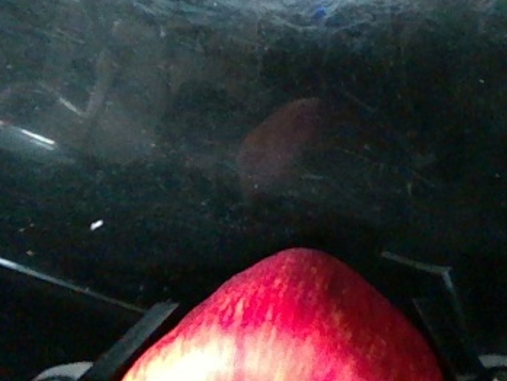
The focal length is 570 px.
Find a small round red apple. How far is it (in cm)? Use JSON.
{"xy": [288, 354], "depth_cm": 9.7}
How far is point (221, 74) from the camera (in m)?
0.162
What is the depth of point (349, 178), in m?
0.171
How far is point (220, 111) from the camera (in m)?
0.166
